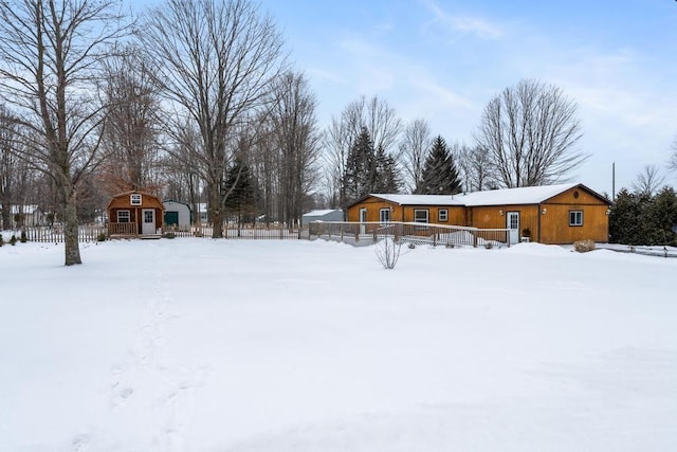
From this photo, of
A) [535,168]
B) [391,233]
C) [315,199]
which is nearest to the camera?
[391,233]

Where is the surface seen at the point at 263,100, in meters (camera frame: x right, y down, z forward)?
(-4.70, -7.94, 25.83)

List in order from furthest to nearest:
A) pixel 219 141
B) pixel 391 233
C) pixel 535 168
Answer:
pixel 535 168
pixel 219 141
pixel 391 233

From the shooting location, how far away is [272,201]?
180ft

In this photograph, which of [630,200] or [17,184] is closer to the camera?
[630,200]

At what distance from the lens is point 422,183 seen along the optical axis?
4194cm

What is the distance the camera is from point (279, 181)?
43.3 meters

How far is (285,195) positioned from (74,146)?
1090 inches

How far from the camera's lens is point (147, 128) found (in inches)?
993

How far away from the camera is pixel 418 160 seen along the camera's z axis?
44.0m

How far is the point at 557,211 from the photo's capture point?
2170 centimetres

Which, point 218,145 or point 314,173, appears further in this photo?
point 314,173

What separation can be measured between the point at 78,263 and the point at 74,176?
2.74m

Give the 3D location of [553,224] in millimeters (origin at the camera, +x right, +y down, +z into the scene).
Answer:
(11360, -56, 21609)

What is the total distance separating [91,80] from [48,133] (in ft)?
6.45

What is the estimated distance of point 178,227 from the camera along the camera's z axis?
3023 centimetres

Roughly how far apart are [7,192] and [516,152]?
1768 inches

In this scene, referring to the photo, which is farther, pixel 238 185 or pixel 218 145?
pixel 238 185

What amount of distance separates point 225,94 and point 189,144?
392 centimetres

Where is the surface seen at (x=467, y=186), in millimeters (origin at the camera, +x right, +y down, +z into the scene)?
(15272, -4651, 48656)

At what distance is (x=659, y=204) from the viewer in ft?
68.7

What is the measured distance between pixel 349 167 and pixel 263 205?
1476 cm

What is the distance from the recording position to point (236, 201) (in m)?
37.8
